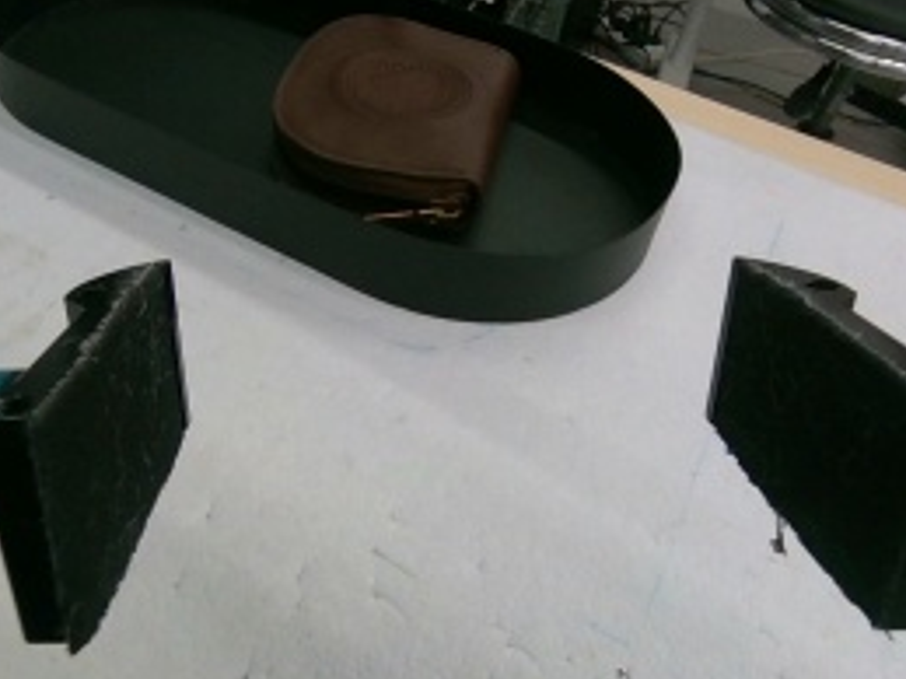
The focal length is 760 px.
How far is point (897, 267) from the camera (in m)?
0.289
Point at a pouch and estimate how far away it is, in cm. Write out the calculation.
Pixel: (400, 113)
Edges: (278, 81), (494, 153)
Size in pixels = √((494 − 278)² + (153 − 81)²) = 228 px
True size ≈ 8.4 cm
Distance = focal length × true size ÷ size in pixels = 760 × 8.4 ÷ 228 = 28.0 cm
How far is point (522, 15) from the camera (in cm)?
164.4
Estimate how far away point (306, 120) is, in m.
0.266
